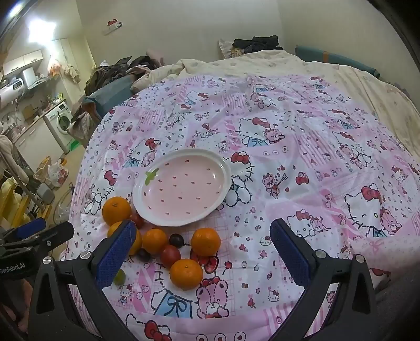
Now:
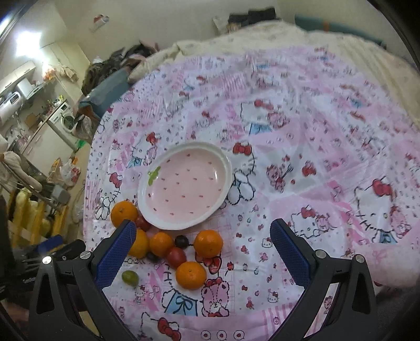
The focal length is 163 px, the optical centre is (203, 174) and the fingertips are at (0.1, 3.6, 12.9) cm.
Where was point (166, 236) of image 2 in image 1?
[161, 233]
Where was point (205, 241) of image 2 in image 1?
[204, 237]
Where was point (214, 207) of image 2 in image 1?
[211, 208]
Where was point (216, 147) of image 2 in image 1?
[216, 154]
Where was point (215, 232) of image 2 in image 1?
[213, 230]
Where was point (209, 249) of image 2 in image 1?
[208, 246]
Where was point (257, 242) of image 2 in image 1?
[255, 241]
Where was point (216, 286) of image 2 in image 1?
[213, 286]
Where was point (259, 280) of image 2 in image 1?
[259, 277]
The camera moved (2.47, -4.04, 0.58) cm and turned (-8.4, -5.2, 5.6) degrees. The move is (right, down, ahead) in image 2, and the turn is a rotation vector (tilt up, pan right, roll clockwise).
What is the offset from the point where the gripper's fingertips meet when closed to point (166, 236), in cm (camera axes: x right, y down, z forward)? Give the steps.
Same point in image 1: (161, 233)
Lens distortion: small
Without the rotation = (161, 233) rotated by (8.4, 5.2, -5.6) degrees = (182, 209)
Parallax in y = 209 - 236 = -27 px
Pixels from centre = 209 - 174 = 35 px
Depth = (focal length * move down - pixels from centre * move ahead) / parallax = (163 * (-4.04) - 35 * 0.58) / (-27) = (-658.52 - 20.3) / (-27) = -678.82 / (-27) = 25.1 cm
Right of the camera ≈ -6.1 cm
Down from the camera ≈ 10.4 cm
From the fingertips = (right, down, depth) - fingertips = (-6.1, 10.4, 25.1) - (0.1, 3.6, 12.9) = (-6.2, 6.8, 12.2) cm
Between the fingers? no
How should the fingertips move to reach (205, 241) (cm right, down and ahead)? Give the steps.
Same point in image 1: (204, 237)
Lens distortion: small
Without the rotation = (204, 237) rotated by (8.4, 5.2, -5.6) degrees = (223, 210)
Parallax in y = 210 - 241 = -31 px
Pixels from centre = 210 - 174 = 36 px
Depth = (focal length * move down - pixels from centre * move ahead) / parallax = (163 * (-4.04) - 36 * 0.58) / (-31) = (-658.52 - 20.88) / (-31) = -679.4 / (-31) = 21.9 cm
Right of the camera ≈ 0.3 cm
Down from the camera ≈ 9.6 cm
From the fingertips = (right, down, depth) - fingertips = (0.3, 9.6, 21.9) - (0.1, 3.6, 12.9) = (0.2, 6.0, 9.0) cm
Between the fingers? no
